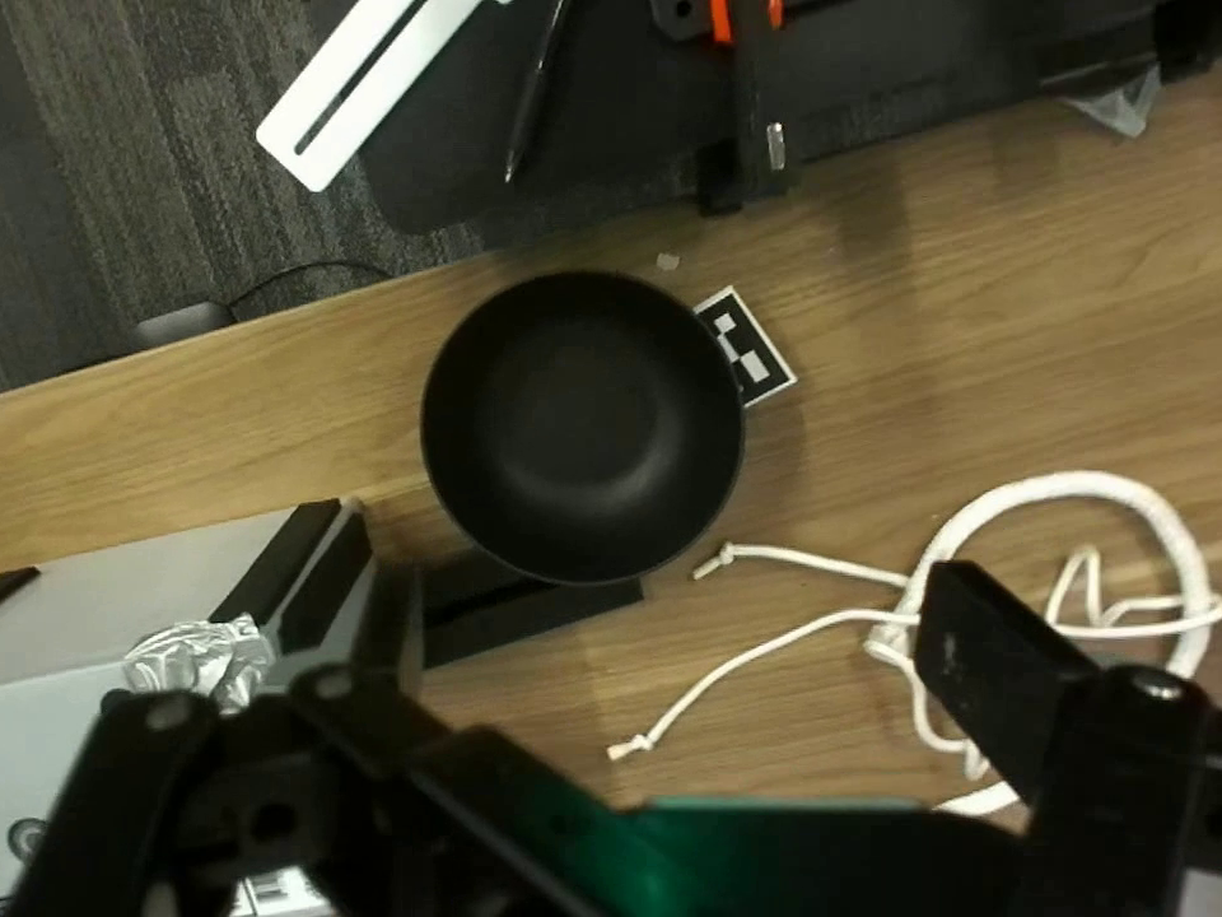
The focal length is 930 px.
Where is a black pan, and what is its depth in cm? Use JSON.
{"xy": [581, 412], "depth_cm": 55.9}
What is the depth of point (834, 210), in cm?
53.2
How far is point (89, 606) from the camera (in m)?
0.49
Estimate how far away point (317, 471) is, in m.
0.59
